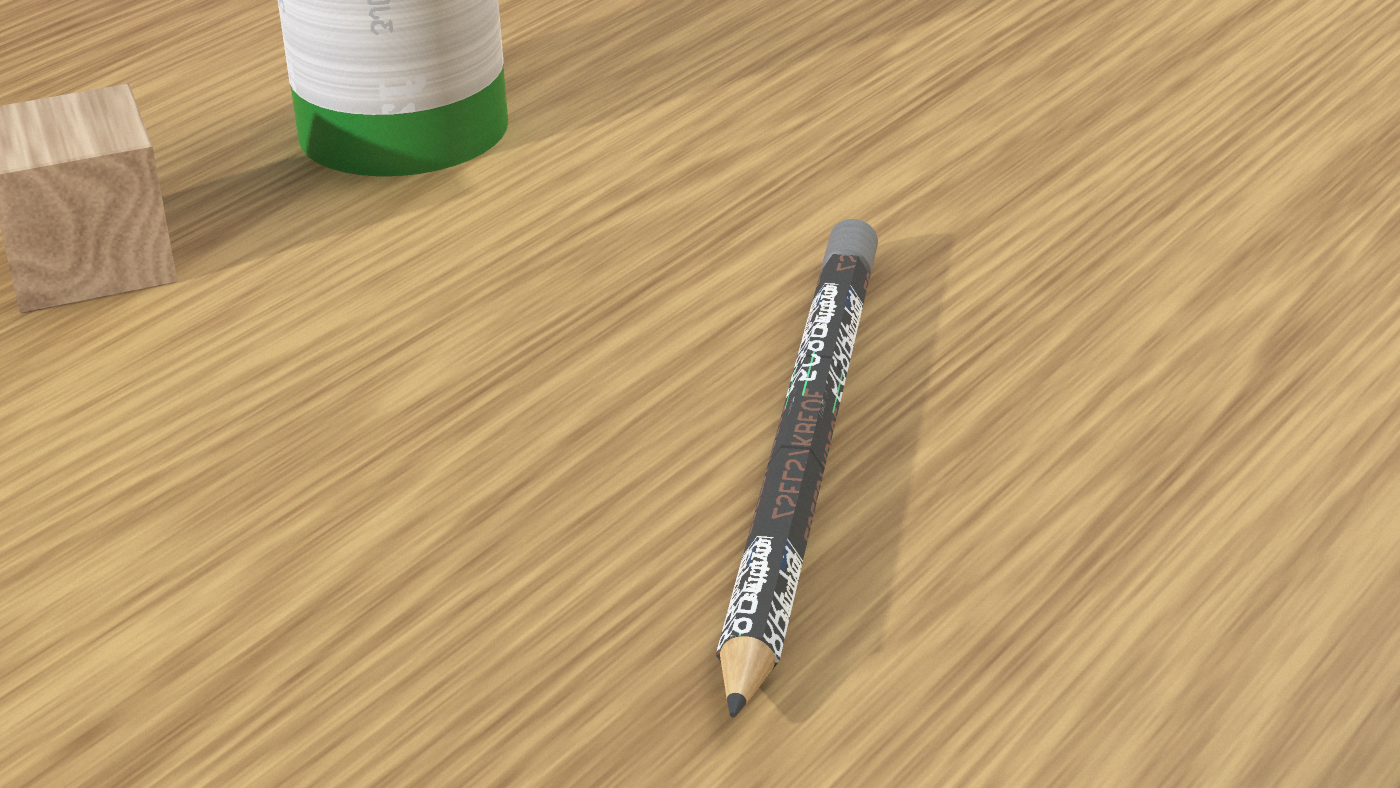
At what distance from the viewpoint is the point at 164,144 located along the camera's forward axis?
19.78 inches

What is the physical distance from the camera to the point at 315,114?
1.589ft

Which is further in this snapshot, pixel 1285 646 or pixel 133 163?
pixel 133 163

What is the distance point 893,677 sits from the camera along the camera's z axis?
1.110ft

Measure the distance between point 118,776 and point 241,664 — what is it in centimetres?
2.9

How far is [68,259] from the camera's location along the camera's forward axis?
1.435ft

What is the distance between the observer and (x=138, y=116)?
1.451 ft

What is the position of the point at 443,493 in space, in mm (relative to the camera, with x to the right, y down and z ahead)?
(-45, 17, 383)

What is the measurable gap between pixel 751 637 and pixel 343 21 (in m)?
0.195

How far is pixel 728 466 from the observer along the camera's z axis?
1.271ft

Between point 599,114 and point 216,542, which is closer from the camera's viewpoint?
point 216,542

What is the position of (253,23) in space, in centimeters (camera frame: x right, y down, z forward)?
(-11.3, -9.4, 55.9)

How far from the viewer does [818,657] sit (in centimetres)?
34.3

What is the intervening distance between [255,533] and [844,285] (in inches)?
4.77

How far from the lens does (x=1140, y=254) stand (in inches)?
17.56

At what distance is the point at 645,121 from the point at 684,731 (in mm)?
209

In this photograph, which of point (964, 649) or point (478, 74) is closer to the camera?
point (964, 649)

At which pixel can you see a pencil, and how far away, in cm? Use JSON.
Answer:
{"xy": [795, 468], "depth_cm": 37.0}
